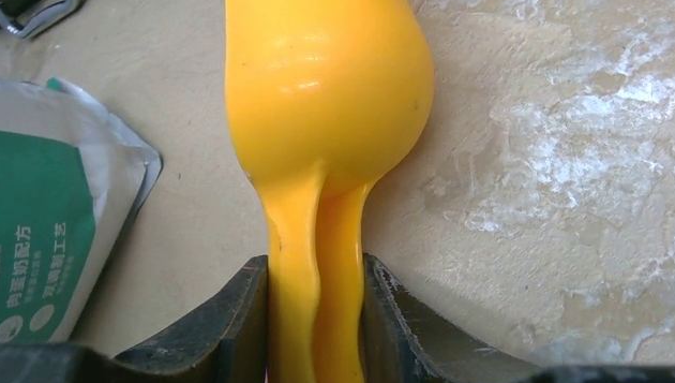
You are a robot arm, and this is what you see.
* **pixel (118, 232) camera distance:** 22 cm
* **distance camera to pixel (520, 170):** 13 cm
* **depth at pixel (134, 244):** 23 cm
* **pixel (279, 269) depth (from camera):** 12 cm
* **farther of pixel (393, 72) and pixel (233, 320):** pixel (393, 72)
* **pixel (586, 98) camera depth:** 13 cm
